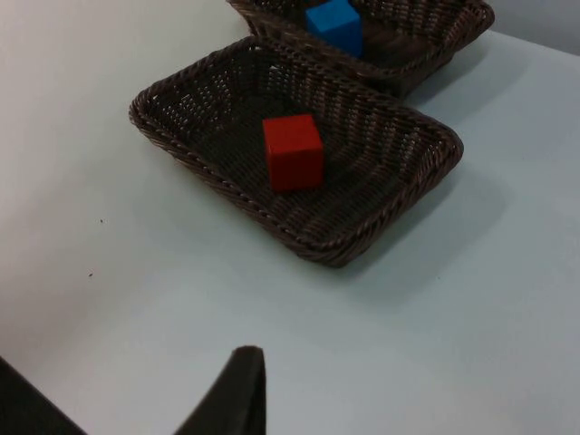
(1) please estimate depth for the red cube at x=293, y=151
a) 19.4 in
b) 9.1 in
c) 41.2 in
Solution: a) 19.4 in
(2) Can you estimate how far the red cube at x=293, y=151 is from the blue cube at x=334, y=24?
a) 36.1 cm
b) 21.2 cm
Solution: b) 21.2 cm
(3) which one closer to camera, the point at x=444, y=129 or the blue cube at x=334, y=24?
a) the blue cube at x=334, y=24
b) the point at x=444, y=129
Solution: b) the point at x=444, y=129
